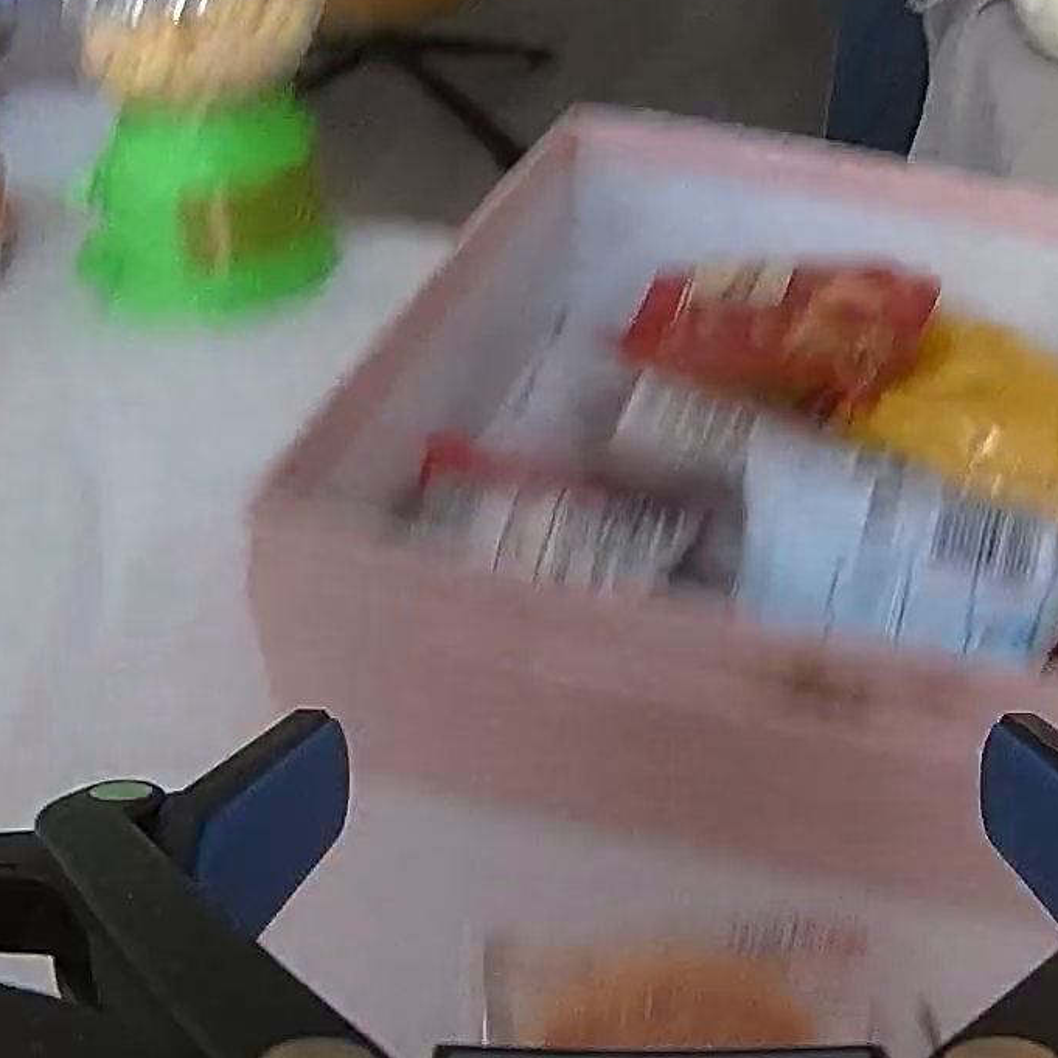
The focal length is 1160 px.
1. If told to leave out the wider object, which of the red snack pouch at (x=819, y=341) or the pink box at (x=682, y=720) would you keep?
the red snack pouch
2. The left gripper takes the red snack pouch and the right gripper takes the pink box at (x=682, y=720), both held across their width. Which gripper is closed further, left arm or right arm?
left arm
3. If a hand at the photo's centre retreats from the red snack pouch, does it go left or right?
left
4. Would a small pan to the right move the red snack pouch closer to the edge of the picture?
no
